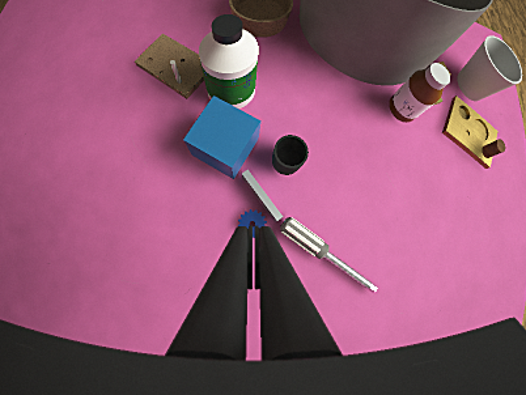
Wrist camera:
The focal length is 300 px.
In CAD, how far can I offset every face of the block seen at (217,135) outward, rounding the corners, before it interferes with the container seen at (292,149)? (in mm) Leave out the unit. 25
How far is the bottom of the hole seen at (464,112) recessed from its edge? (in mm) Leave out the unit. 9
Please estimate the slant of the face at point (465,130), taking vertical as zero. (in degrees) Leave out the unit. 88
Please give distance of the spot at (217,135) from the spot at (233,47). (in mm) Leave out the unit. 93
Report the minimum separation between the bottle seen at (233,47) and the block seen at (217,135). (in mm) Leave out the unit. 12
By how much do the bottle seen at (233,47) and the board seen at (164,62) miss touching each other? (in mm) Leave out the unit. 5
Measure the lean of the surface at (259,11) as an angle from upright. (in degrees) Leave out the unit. 90
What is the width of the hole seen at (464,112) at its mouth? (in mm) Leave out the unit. 25
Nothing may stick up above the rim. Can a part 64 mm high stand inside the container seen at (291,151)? no
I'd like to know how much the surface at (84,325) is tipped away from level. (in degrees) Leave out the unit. 0
